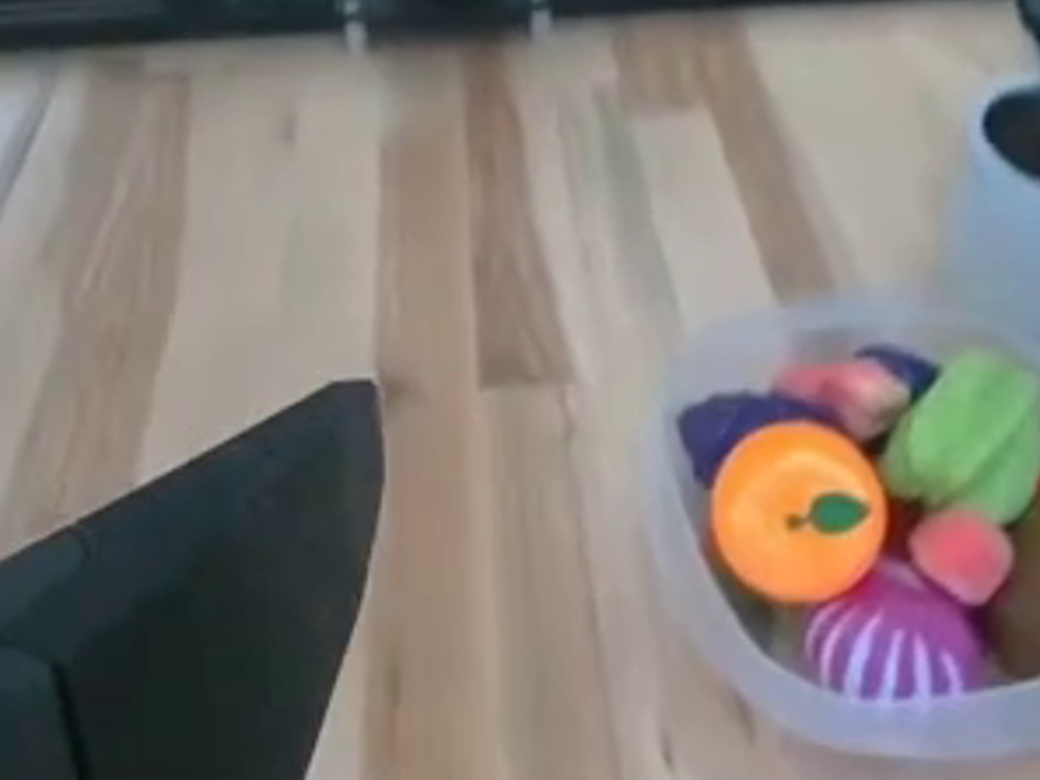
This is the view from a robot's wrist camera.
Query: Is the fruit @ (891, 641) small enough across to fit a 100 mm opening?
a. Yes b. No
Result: a.
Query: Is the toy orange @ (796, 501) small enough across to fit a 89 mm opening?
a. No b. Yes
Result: b.
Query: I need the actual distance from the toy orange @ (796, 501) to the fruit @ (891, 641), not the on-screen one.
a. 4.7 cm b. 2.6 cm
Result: a.
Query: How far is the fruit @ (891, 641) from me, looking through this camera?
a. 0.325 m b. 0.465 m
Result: a.
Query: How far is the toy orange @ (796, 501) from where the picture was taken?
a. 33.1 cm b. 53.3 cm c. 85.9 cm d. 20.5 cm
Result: a.
